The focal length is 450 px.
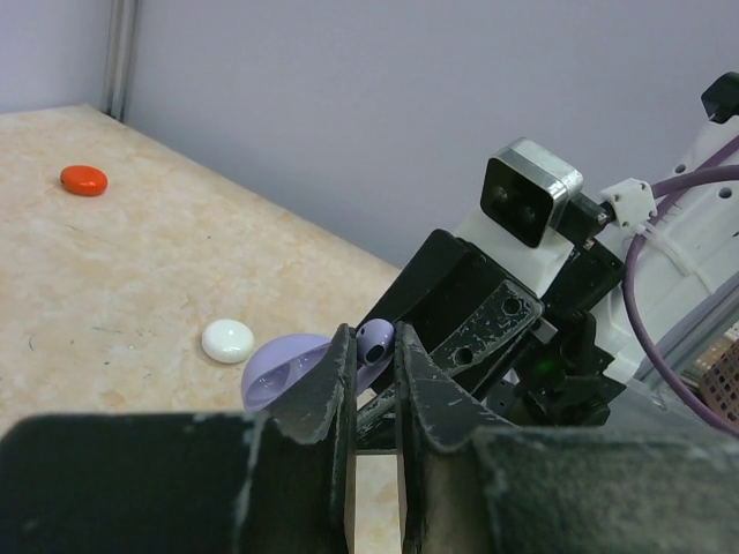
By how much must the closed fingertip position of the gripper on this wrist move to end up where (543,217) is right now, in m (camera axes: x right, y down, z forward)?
(0.079, -0.048, 0.066)

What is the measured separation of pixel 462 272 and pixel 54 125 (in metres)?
0.683

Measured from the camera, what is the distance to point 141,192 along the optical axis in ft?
1.960

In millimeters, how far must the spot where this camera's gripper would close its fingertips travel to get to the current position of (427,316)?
97

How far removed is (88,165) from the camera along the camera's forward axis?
0.595 meters

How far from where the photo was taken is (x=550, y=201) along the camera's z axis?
207 mm

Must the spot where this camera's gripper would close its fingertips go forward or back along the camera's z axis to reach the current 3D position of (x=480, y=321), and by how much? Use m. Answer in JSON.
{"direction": "forward", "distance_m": 0.064}

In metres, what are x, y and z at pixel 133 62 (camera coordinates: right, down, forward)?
(-0.404, -0.359, 0.745)

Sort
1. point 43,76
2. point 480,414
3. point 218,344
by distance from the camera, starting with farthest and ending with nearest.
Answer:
point 43,76
point 218,344
point 480,414

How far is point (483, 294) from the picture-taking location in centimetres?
23.0

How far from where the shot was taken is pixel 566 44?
1.902 ft

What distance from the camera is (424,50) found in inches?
24.62

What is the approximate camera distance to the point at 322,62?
0.667 metres

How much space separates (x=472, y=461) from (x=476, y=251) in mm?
202

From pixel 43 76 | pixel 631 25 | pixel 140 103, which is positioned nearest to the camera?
pixel 631 25

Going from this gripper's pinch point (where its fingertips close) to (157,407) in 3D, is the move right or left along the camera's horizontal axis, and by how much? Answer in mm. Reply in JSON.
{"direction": "left", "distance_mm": 180}

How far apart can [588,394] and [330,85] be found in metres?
0.555

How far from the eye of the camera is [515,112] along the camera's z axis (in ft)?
2.063

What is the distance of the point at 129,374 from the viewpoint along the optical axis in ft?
1.232

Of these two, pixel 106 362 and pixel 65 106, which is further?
pixel 65 106

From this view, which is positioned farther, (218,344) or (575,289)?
(218,344)

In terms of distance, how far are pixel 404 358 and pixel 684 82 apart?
2.135ft

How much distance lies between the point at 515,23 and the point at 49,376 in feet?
2.114

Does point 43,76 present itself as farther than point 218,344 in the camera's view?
Yes

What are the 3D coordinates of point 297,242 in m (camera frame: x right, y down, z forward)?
(-0.113, -0.050, 0.656)

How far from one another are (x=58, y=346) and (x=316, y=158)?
472mm

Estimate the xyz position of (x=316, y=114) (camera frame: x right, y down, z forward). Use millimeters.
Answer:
(-91, -254, 702)
